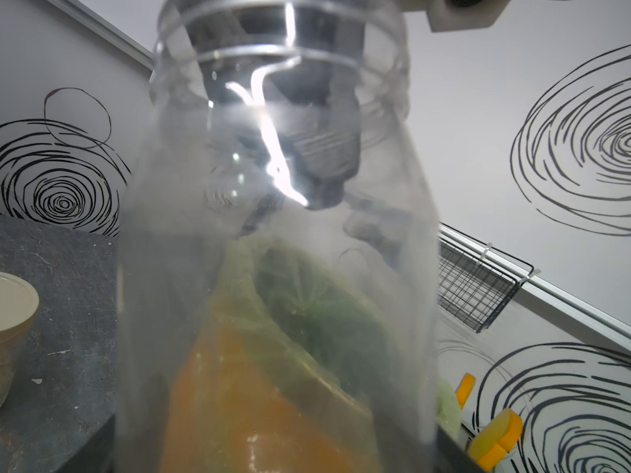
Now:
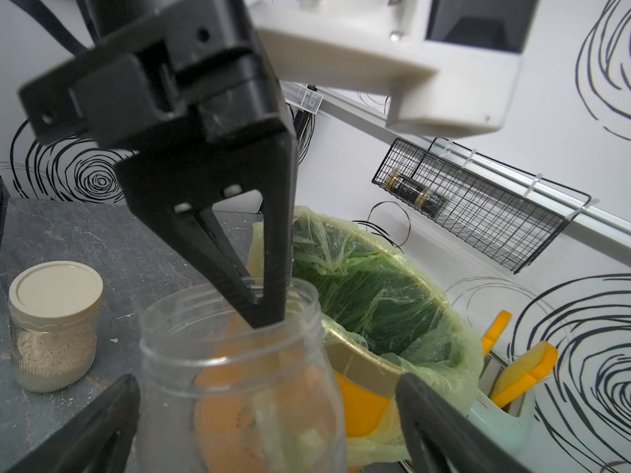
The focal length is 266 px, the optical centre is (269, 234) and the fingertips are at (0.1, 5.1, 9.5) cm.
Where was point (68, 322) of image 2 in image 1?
out of view
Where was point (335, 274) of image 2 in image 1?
[306, 315]
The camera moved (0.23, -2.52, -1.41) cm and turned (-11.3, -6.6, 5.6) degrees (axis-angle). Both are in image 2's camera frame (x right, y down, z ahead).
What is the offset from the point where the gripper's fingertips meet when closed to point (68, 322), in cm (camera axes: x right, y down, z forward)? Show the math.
In image 1: out of view, so can't triangulate
Estimated depth ≈ 26.8 cm
Right of the camera ≈ -20.3 cm
Down from the camera ≈ 8.3 cm
From the fingertips = (right, down, depth) − fingertips = (-20.3, 8.3, 26.8) − (0.1, 5.1, 9.5) = (-20.4, 3.2, 17.3) cm
Between the fingers? no
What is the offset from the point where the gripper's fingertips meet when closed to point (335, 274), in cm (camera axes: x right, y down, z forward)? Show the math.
In image 1: (306, 315)
Lens distortion: small, but non-square pixels can throw off triangulation
Estimated depth ≈ 33.7 cm
Right of the camera ≈ 8.4 cm
Down from the camera ≈ 4.7 cm
From the fingertips = (right, down, depth) − fingertips = (8.4, 4.7, 33.7) − (0.1, 5.1, 9.5) = (8.3, -0.4, 24.2) cm
Between the fingers? no
